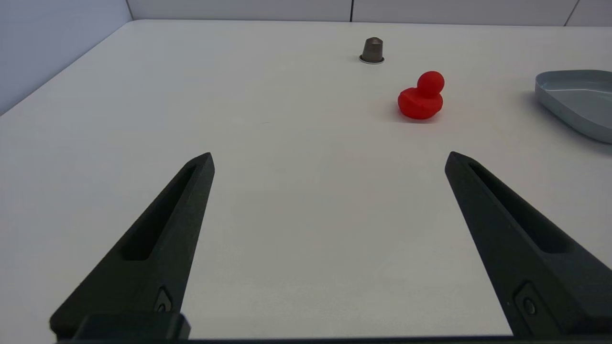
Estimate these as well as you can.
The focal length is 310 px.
Prompt: Estimate depth: the worktop at 306,230. Roughly is fine. Don't guess: give NOT_FOUND if it isn't shown.
Response: Approximately 22 cm

Prompt: how far the point at 390,31 from the point at 222,171
Roughly is fine.
Response: Approximately 44 cm

Prompt: I'd like to know the distance between the point at 350,104 and the point at 594,78. Roughly is fine.
Response: Approximately 30 cm

